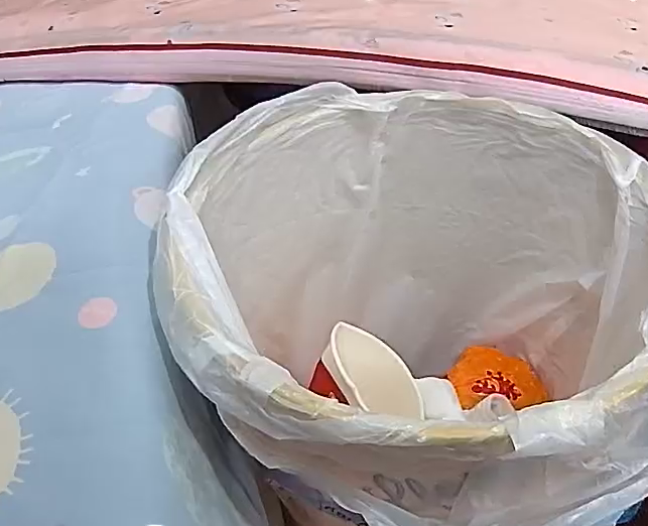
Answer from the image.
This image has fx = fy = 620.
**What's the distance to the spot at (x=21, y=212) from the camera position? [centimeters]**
The distance between the lens and the spot at (x=21, y=212) is 34.4 centimetres.

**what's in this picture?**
A bin lined with a whitish plastic bag holds a paper cup and a crumpled orange item, with a blue patterned surface on the left and a pink one behind.

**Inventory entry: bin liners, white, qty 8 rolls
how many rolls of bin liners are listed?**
The entry lists 8 rolls.

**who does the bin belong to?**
Can't tell from the photo who owns it.

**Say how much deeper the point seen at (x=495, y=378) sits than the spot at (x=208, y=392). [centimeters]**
The distance from the camera to the point seen at (x=495, y=378) exceeds that to the spot at (x=208, y=392) by 18.5 centimetres.

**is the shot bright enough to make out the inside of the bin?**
Yes, it's lit well enough to see inside.

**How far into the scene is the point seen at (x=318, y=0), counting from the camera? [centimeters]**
From the lens, the point seen at (x=318, y=0) is about 47.8 centimetres away.

